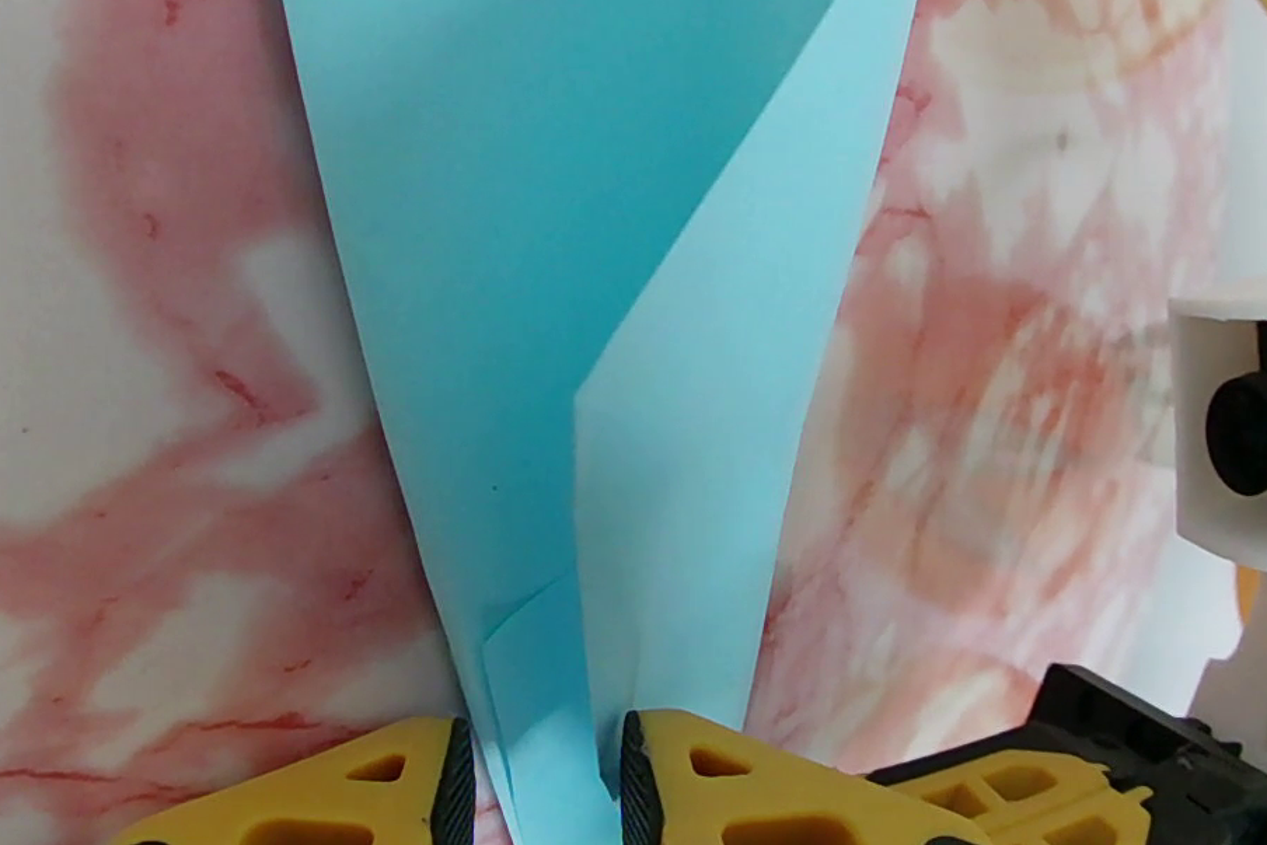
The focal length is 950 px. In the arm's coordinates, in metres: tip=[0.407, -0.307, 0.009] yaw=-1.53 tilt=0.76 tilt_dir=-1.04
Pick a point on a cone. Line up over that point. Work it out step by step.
Cone: at (569, 119)
Going straight down, the gripper lands at: (479, 711)
Gap right in the image ≈ 0.009 m
Gap up in the image ≈ 0.061 m
Image right, in the arm's axes = (cos(yaw), sin(yaw)) = (cos(-1.53), sin(-1.53)) = (0.041, -0.999)
Image up, in the arm's axes = (-sin(yaw), cos(yaw)) = (0.999, 0.041)
Move = gap right × image right + gap up × image up = 0.009 × (0.041, -0.999) + 0.061 × (0.999, 0.041) = (0.061, -0.006) m
Goal = tip + move = (0.407, -0.307) + (0.061, -0.006) = (0.468, -0.313) m
Distance to move = √(0.061² + (-0.006)²) = 0.061 m
Already lined up (within 0.02 m)? 0.061 ≥ 0.02, so no
